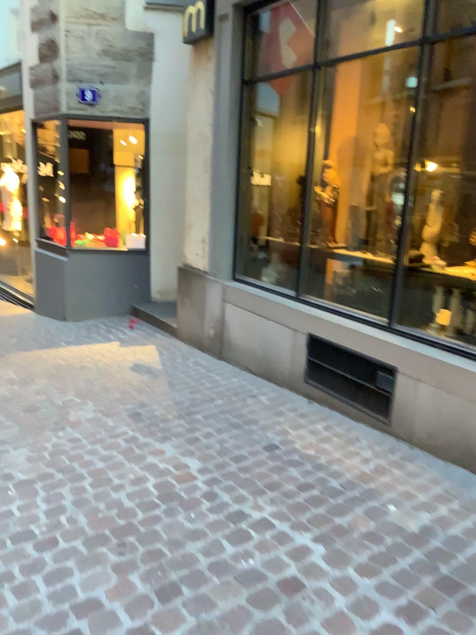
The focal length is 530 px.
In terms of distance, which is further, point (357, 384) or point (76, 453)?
point (357, 384)

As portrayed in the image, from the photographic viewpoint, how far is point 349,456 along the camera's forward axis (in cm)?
268

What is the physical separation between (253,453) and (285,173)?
2.36 metres

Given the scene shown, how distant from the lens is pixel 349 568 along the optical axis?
1844 millimetres

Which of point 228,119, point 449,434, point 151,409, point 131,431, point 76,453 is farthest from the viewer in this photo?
point 228,119

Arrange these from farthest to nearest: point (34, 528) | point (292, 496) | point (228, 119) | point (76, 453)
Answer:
point (228, 119)
point (76, 453)
point (292, 496)
point (34, 528)

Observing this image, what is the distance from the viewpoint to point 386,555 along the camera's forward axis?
1.91 meters

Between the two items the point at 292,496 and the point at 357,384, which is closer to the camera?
the point at 292,496

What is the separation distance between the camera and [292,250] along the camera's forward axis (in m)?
3.95

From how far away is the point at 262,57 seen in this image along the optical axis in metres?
3.93

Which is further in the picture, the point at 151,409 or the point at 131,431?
the point at 151,409

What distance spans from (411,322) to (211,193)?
2.05 metres

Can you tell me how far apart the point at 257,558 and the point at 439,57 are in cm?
390

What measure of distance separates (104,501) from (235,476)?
61cm

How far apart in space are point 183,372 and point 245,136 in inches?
73.8

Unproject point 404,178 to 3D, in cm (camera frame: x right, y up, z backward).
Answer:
(93, 73, -294)

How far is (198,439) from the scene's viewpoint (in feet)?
9.57

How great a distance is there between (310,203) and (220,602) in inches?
120

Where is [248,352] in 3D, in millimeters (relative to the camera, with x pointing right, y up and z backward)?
(84, -320, -4066)

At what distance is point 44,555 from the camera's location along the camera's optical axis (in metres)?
1.93

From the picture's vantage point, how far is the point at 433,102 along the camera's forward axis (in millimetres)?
4238

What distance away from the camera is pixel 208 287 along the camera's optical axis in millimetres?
4488

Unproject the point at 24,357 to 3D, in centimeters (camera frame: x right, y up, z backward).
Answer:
(-185, -41, -460)
